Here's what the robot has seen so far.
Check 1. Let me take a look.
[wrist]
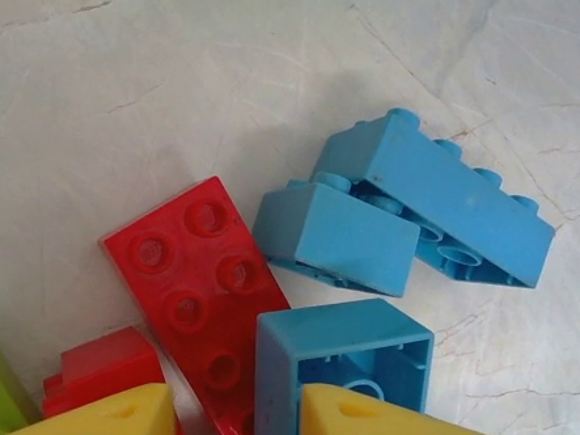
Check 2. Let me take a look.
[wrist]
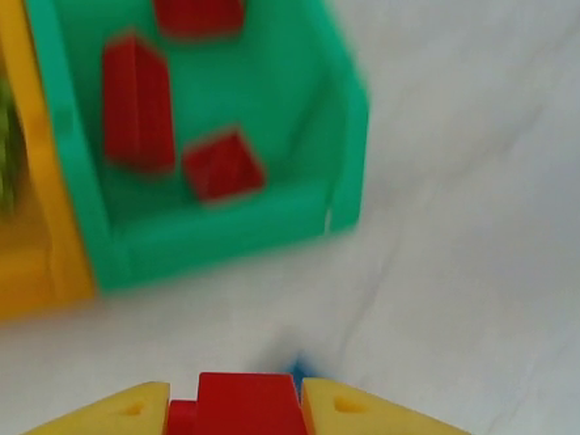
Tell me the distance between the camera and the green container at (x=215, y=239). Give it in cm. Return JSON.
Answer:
{"estimate_cm": 21.8}
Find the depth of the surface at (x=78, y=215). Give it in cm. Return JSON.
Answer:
{"estimate_cm": 18.7}
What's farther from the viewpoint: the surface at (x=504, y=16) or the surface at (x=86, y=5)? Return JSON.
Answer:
{"estimate": "surface at (x=504, y=16)"}
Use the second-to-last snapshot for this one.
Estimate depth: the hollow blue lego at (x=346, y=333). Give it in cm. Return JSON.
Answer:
{"estimate_cm": 10.2}
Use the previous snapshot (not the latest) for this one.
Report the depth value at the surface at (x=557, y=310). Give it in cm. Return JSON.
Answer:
{"estimate_cm": 20.0}
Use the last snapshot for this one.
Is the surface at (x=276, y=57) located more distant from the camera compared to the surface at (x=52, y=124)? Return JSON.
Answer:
{"estimate": true}
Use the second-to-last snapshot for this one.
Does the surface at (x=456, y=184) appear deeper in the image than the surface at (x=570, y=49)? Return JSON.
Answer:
{"estimate": false}
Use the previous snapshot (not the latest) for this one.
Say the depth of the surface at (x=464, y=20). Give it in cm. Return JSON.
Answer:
{"estimate_cm": 18.7}
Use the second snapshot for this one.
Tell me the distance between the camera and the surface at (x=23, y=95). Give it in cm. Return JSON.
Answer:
{"estimate_cm": 18.1}
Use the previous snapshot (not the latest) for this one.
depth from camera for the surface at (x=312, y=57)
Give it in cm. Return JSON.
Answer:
{"estimate_cm": 15.9}
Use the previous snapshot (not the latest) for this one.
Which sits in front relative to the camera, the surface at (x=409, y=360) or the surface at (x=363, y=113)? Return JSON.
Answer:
{"estimate": "surface at (x=409, y=360)"}
